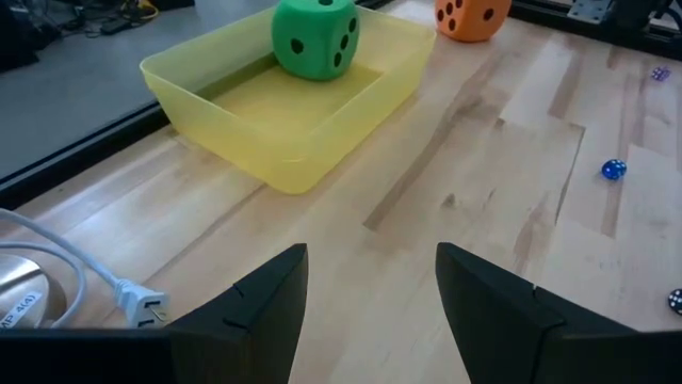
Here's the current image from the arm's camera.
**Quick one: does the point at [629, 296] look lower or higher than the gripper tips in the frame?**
Lower

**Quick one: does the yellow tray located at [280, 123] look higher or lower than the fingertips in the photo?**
Higher

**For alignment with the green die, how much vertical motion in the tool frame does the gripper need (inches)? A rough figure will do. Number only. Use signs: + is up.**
4

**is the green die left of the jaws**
Yes

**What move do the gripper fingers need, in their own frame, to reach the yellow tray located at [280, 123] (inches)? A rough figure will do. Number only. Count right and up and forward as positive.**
(-3, 0, 11)

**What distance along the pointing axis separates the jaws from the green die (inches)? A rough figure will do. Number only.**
12

